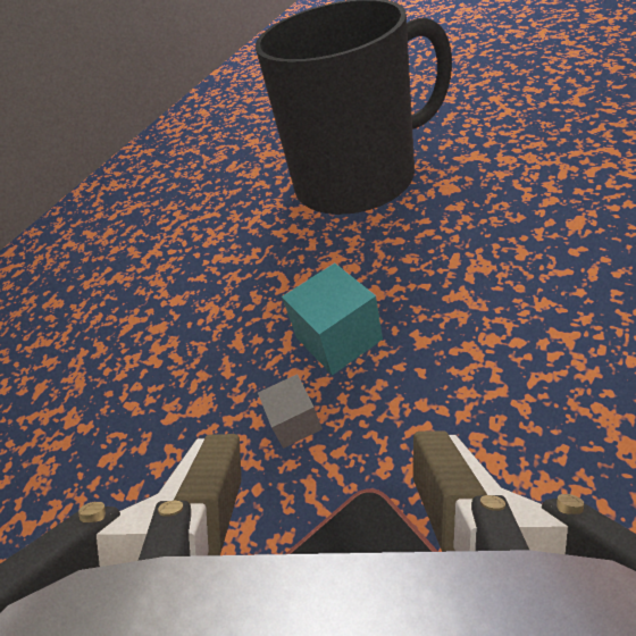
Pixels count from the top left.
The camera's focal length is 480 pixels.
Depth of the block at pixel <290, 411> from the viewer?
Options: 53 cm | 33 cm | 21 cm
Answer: 21 cm
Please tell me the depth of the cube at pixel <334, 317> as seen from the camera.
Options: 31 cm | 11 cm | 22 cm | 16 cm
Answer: 22 cm
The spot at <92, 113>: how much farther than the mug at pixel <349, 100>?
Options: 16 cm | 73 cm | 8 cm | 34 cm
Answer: 16 cm
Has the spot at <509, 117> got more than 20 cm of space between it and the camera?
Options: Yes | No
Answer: Yes
